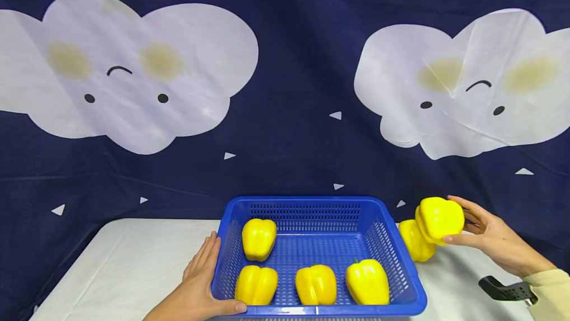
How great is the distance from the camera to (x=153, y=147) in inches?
20.98

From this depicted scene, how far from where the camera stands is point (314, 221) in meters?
0.619

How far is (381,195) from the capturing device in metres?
0.623

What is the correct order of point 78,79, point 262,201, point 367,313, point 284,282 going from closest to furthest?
point 367,313, point 78,79, point 284,282, point 262,201

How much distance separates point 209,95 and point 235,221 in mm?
296

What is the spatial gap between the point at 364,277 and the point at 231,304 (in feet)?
0.784

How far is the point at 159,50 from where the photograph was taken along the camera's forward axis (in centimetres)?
40.4

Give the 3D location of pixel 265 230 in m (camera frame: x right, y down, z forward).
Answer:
(-0.042, 0.166, 0.562)

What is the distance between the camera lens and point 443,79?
42.0 centimetres

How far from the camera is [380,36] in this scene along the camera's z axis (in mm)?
400

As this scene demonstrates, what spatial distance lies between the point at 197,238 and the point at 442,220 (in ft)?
1.717

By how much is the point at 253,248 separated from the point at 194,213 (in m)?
0.215

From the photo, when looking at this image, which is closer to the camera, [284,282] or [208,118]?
[208,118]

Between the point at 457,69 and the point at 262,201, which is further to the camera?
the point at 262,201

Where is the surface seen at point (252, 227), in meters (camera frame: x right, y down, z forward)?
(-0.069, 0.161, 0.566)

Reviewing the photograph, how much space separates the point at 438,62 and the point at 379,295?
43.6cm

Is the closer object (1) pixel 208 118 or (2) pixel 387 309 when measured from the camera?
(2) pixel 387 309

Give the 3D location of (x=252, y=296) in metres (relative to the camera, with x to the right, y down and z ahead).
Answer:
(-0.055, 0.256, 0.449)

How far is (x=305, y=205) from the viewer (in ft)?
1.964

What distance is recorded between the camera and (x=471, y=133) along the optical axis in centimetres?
48.4

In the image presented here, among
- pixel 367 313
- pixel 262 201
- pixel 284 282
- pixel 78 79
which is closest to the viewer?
pixel 367 313

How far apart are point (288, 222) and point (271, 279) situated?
0.165 metres

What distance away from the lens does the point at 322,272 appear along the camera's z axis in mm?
473
